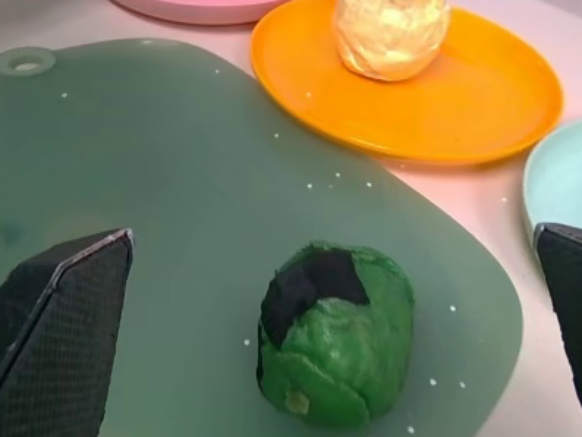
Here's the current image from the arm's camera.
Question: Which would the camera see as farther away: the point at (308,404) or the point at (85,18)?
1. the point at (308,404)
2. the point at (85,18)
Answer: 2. the point at (85,18)

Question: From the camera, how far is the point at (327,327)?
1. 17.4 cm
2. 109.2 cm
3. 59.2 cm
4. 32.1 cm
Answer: 1. 17.4 cm

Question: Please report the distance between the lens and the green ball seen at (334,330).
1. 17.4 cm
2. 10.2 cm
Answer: 1. 17.4 cm

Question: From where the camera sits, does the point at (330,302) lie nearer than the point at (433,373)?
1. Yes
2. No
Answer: 1. Yes

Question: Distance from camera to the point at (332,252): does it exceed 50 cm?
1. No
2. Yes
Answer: 1. No

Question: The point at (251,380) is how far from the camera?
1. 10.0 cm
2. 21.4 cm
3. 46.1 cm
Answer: 2. 21.4 cm

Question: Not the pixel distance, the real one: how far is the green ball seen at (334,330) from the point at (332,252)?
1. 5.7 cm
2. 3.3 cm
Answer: 2. 3.3 cm

